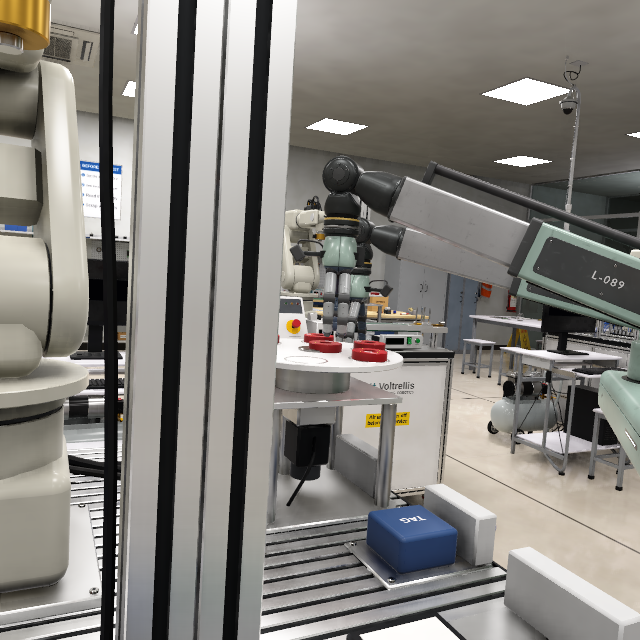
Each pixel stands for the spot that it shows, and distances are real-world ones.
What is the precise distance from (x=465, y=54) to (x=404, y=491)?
3.450m

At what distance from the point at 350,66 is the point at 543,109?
219.0cm

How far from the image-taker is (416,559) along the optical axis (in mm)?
740

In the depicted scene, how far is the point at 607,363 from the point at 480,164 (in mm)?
5423

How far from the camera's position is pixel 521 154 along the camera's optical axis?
8.035 meters

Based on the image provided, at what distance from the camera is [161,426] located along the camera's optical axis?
0.327 m

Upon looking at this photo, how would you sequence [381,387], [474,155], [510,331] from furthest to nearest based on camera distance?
[510,331]
[474,155]
[381,387]

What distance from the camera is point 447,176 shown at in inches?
35.50

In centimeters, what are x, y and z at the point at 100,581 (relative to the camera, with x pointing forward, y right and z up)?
(66.4, -25.1, -29.9)

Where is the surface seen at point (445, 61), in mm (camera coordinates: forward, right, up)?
(4764, 1031, 2123)

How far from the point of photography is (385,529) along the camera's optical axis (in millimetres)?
763

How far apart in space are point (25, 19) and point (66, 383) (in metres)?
0.369

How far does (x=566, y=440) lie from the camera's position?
3762 mm

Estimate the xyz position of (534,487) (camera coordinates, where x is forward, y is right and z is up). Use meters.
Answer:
(3.535, 1.307, -1.020)

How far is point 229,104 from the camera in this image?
1.046 feet

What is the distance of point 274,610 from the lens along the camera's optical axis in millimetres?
659

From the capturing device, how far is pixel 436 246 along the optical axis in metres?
1.225

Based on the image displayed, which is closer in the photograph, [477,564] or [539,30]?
[477,564]

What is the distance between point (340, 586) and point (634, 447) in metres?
0.464

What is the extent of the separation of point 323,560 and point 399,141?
754.1 centimetres

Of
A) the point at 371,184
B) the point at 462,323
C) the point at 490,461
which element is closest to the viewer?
the point at 371,184

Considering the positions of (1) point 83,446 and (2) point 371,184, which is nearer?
(2) point 371,184
